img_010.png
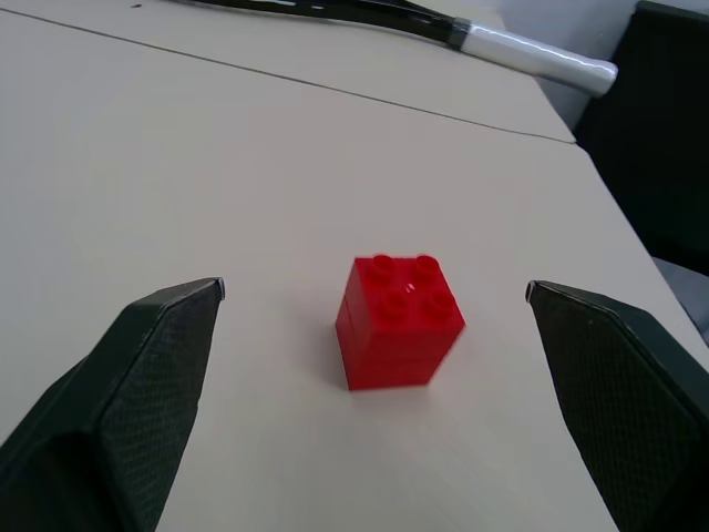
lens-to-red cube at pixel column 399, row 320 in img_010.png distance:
133 millimeters
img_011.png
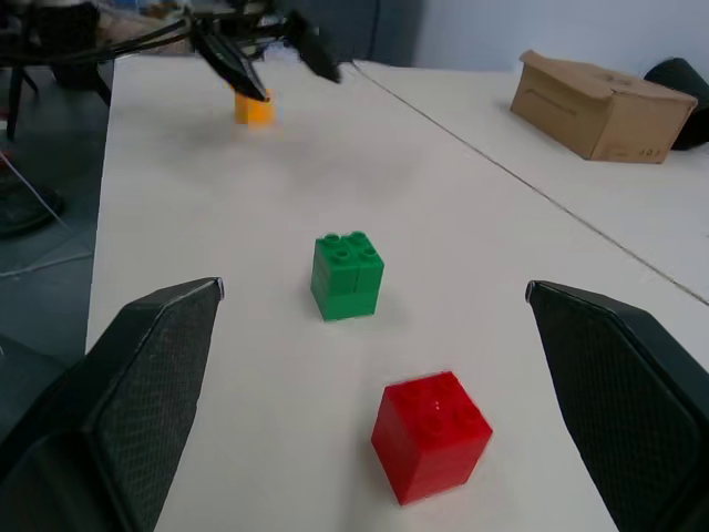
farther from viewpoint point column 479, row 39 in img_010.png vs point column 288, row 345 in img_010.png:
point column 479, row 39 in img_010.png
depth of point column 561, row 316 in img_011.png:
88 millimeters
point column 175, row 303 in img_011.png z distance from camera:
77 millimeters
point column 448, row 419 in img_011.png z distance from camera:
159 millimeters
